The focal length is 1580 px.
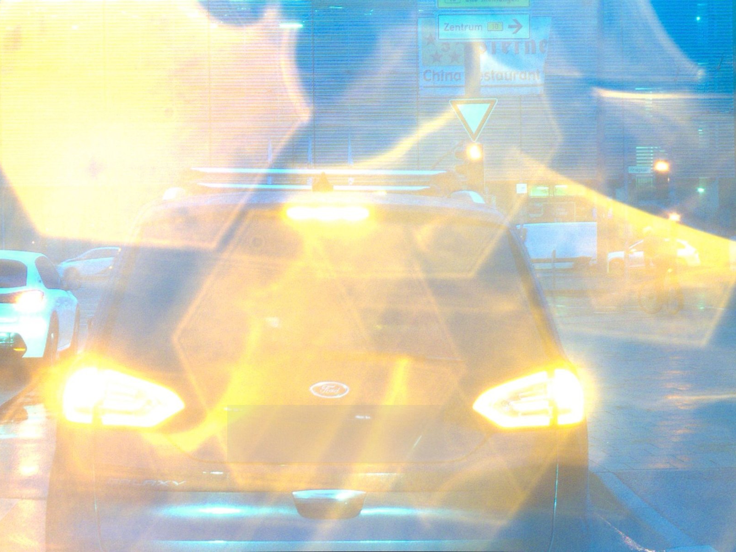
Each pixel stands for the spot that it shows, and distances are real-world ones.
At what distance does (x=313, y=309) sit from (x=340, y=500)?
57 cm

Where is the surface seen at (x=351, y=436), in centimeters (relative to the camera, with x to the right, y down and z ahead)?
(-5, 48, 475)

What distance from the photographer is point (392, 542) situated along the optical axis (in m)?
4.67

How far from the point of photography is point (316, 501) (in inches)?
184

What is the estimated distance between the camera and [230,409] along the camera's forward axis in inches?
187

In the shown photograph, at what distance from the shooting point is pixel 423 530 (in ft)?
15.4

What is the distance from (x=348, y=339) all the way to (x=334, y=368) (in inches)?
3.9

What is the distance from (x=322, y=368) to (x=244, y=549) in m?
0.58

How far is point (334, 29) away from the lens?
27.2m

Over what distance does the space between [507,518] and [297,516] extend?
0.63 meters

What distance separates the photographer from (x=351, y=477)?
4.71 metres

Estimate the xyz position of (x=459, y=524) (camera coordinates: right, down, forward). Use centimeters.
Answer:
(27, 73, 466)

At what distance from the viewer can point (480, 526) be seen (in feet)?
15.6

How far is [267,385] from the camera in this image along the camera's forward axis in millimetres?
4751

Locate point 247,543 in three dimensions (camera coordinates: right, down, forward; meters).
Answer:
(-0.35, 0.78, 4.62)

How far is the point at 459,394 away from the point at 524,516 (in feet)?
1.32

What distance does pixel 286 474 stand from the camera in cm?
469

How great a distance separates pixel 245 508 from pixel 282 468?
177 mm
